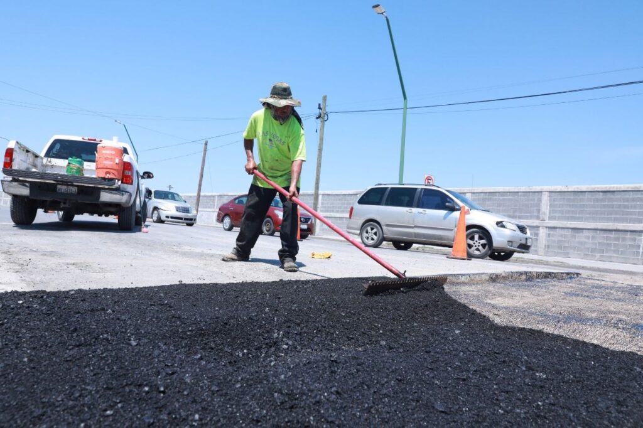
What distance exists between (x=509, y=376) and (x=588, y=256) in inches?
599

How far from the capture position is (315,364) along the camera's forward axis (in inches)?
87.4

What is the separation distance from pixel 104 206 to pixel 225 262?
4.92 meters

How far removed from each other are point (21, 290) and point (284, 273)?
222cm

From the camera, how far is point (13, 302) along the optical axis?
8.39 ft

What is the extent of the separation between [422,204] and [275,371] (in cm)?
1037

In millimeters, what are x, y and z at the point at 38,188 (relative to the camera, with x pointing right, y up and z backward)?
(-4697, 422, -8148)

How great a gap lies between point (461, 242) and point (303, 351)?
8.24 metres

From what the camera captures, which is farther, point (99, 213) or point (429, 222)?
point (429, 222)

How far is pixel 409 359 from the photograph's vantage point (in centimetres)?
240

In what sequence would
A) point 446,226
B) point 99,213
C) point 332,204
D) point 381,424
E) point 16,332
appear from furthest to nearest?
point 332,204 → point 446,226 → point 99,213 → point 16,332 → point 381,424

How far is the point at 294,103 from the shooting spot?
15.7ft

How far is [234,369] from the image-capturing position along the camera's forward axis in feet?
6.89

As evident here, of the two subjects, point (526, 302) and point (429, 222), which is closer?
point (526, 302)

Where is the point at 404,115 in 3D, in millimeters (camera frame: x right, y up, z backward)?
(3260, 3880, -19375)

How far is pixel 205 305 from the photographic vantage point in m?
2.91

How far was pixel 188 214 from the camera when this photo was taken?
21.1 metres

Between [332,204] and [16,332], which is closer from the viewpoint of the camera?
[16,332]

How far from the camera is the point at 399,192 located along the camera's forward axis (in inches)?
498

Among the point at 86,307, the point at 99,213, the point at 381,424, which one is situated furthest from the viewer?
the point at 99,213

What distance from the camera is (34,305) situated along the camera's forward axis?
255 cm

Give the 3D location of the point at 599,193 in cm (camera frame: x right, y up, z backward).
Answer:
(870, 64, -1537)

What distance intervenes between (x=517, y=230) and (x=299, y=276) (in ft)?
26.1
